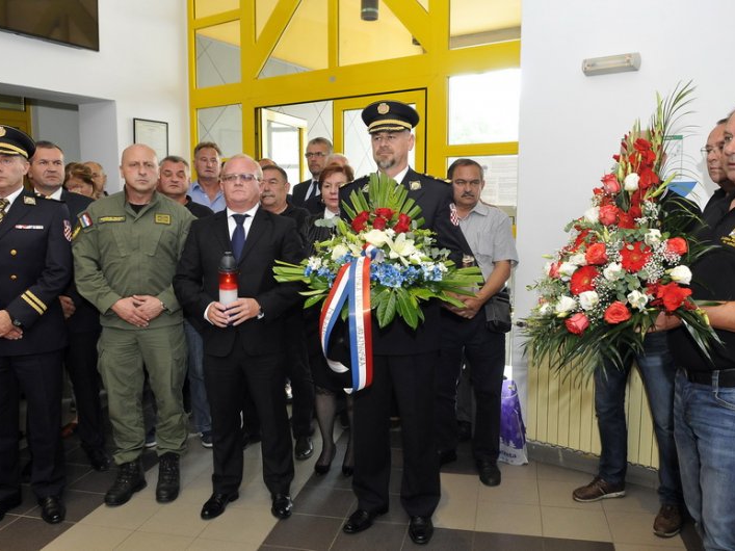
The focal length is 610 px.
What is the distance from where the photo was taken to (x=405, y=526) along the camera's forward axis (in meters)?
2.90

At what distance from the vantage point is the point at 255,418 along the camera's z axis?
4.06 m

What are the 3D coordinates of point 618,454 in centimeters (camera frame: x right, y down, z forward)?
(130, 93, 316)

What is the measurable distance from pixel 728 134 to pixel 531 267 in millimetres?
1745

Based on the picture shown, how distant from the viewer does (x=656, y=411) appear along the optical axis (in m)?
2.85

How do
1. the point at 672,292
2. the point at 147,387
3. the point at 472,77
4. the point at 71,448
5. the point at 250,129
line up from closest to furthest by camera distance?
the point at 672,292 → the point at 71,448 → the point at 147,387 → the point at 472,77 → the point at 250,129

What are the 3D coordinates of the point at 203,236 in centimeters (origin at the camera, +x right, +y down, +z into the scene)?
(-81, -19, 303)

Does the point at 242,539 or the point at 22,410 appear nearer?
the point at 242,539

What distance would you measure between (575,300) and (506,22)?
407 cm

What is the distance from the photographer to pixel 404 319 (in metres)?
2.47

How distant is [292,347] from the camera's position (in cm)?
387

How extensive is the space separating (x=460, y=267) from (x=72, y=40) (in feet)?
17.4

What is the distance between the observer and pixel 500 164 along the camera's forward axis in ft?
18.1

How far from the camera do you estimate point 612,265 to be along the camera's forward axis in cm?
203

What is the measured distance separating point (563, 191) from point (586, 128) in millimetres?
363

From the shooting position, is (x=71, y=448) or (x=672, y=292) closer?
(x=672, y=292)

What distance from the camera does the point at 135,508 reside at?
3.13 meters

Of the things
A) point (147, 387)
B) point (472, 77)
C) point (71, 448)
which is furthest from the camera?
point (472, 77)

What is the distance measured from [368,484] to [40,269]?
1.94 metres

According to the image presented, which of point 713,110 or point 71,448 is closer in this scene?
point 713,110

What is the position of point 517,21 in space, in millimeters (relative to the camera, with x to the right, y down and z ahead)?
(1315, -2232, 5374)

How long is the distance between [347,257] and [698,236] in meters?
1.26

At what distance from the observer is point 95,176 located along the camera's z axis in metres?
4.95
